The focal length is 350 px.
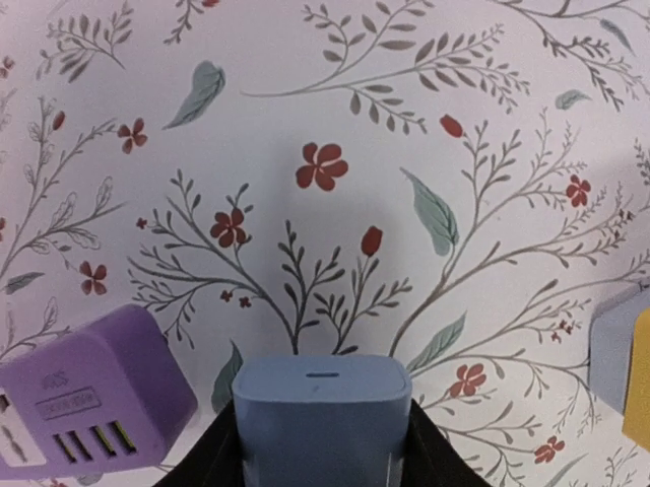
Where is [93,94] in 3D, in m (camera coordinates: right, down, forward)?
(-0.087, -0.055, 0.105)

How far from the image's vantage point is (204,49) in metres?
0.106

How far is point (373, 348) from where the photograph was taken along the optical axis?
0.376ft

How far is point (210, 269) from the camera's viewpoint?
111mm

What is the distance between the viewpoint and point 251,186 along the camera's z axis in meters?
0.110

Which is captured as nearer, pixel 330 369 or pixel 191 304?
pixel 330 369

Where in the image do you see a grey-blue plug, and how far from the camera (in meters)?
(323,421), 0.067 meters

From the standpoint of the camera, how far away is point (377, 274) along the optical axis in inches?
4.44

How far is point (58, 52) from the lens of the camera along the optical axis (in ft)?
0.337

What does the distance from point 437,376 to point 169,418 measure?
0.308 ft

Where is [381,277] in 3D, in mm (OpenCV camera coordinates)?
(20, 13, 113)

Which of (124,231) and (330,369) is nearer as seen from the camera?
(330,369)

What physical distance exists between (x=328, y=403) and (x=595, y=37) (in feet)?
0.619

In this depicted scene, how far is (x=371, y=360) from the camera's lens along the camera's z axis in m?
0.085

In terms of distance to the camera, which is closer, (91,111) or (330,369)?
(330,369)

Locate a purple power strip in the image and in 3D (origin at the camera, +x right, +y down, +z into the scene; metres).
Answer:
[86,401], at (-0.072, 0.050, 0.082)

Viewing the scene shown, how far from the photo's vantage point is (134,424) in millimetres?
83

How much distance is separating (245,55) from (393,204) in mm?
72

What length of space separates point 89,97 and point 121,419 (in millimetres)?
115
